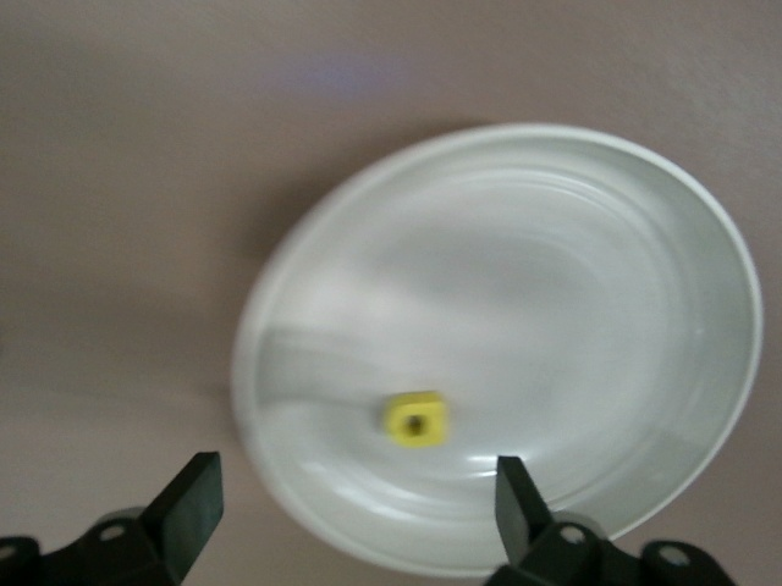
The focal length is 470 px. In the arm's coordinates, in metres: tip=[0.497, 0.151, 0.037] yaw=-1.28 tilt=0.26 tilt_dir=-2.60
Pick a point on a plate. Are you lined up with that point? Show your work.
Plate: pixel (544, 275)
Where the gripper would land: (361, 399)
Offset right in the picture ~ 0.074 m
Offset up in the picture ~ 0.054 m
Picture right, in the arm's axes = (cos(yaw), sin(yaw)) = (cos(-1.28), sin(-1.28)) = (0.287, -0.958)
Picture up, in the arm's axes = (-sin(yaw), cos(yaw)) = (0.958, 0.287)
Move = offset right * picture right + offset up * picture up = 0.074 * (0.287, -0.958) + 0.054 * (0.958, 0.287) = (0.073, -0.055) m
Goal = tip + move = (0.497, 0.151) + (0.073, -0.055) = (0.570, 0.096) m
Distance to move = sqrt(0.073**2 + (-0.055)**2) = 0.091 m
Lined up (within 0.02 m)? 0.091 >= 0.02, so no
